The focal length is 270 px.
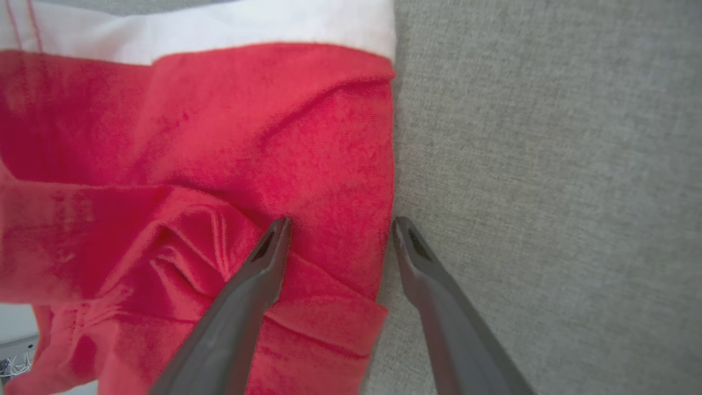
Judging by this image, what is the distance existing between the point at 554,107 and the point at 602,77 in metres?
0.015

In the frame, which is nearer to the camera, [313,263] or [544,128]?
[544,128]

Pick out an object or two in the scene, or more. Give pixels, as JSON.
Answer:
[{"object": "garment", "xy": [192, 181]}]

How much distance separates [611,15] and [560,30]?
0.045 feet

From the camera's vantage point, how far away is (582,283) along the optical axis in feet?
0.251

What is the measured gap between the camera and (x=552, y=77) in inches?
3.06

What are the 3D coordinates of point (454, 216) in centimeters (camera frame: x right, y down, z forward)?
(3.5, 0.7, 8.9)

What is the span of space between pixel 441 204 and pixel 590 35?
0.065 m

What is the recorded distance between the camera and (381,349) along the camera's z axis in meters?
0.104

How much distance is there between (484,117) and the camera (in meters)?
0.085

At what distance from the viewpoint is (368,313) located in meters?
0.096

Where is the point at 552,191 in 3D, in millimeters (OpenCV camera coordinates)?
(61, -1, 78)

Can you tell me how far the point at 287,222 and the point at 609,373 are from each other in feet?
0.367

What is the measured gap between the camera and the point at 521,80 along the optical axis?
8.1cm

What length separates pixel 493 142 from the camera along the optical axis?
8.4 cm

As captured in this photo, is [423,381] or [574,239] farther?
[423,381]

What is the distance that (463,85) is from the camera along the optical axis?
0.087m
